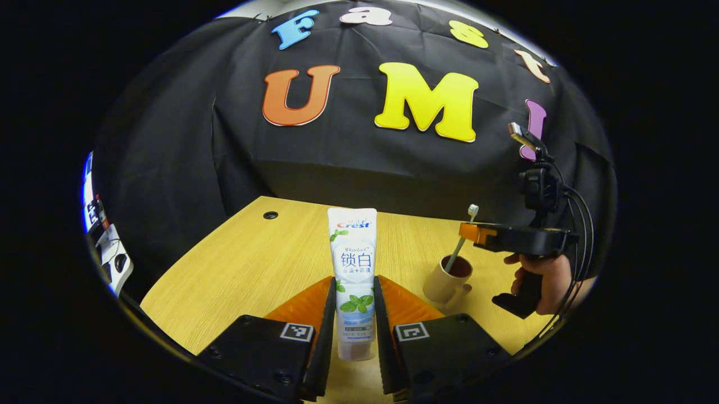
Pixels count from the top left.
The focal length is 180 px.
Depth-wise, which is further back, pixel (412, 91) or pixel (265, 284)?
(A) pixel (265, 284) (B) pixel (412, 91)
B

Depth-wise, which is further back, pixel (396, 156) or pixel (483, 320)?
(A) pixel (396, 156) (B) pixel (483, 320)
A

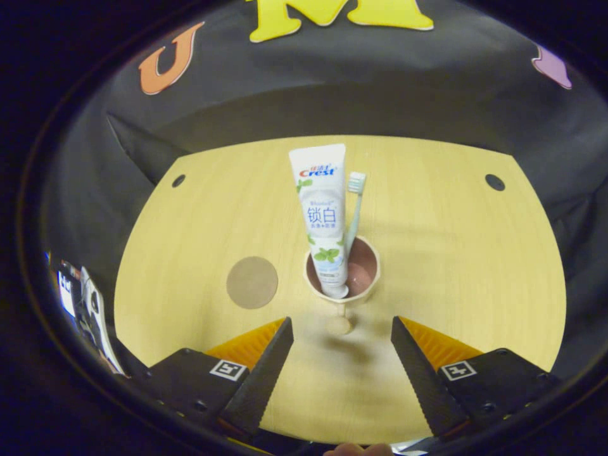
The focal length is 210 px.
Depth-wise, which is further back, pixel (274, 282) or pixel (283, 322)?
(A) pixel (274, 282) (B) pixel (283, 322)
A

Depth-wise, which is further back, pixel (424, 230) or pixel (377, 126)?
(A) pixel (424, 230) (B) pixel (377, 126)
B

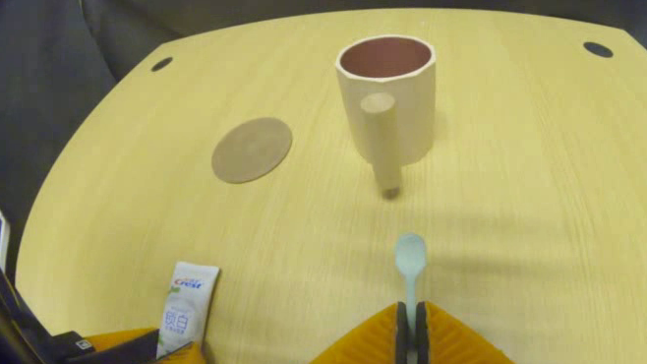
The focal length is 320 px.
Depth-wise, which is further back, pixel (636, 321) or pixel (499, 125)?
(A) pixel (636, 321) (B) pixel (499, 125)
B

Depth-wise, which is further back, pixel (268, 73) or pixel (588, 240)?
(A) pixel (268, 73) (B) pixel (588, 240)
A

